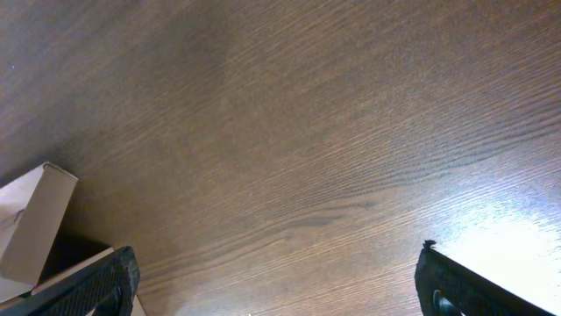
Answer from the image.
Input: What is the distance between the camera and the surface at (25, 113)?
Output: 37.5 cm
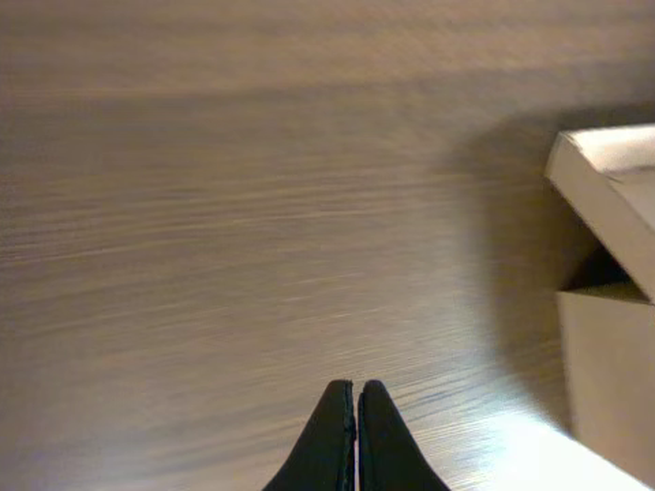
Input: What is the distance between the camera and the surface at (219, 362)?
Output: 32.6 cm
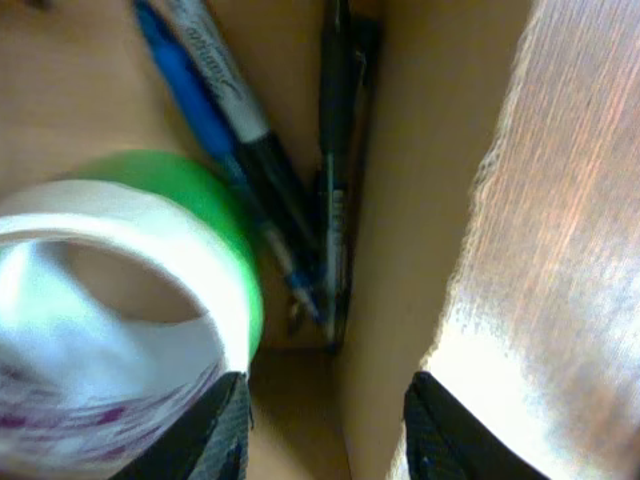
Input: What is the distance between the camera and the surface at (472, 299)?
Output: 22.3 cm
